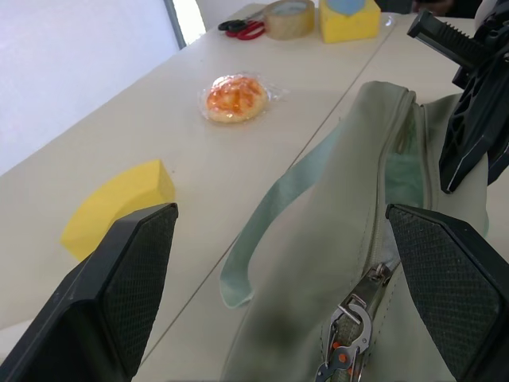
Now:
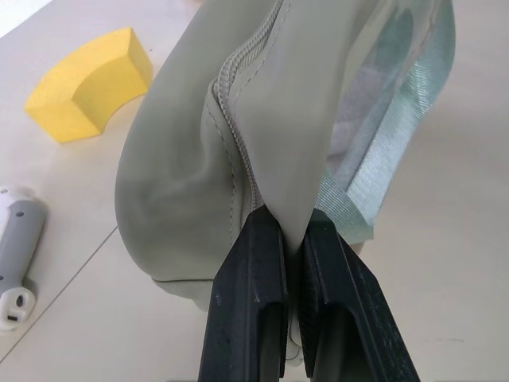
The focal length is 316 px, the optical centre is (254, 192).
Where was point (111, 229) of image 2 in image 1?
hidden
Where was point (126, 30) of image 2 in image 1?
[156, 163]
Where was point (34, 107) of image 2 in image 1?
[69, 239]
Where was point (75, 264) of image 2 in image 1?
out of view
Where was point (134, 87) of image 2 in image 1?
hidden
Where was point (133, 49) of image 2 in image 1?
[161, 182]
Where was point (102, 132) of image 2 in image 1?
hidden
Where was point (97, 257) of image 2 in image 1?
out of view
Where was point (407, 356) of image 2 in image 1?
on the gripper
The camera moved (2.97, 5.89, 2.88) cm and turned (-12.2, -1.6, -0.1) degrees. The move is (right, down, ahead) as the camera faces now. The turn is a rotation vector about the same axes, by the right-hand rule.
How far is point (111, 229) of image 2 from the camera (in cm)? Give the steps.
Match in image 1: hidden, so can't triangulate
Depth: about 26.2 cm
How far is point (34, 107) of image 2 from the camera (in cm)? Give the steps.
Match in image 1: (69, 239)
Lens distortion: small
Without the rotation = (69, 239) rotated by (12.2, 1.6, 0.1) degrees = (82, 171)
Parallax in y = 171 - 107 = 64 px
Pixels from centre = 171 - 192 = -21 px
Depth = (focal length * move down - pixels from centre * move ahead) / parallax = (316 * 5.89 - (-21) * 2.88) / 64 = (1861.24 - (-60.48)) / 64 = 1921.72 / 64 = 30.0 cm
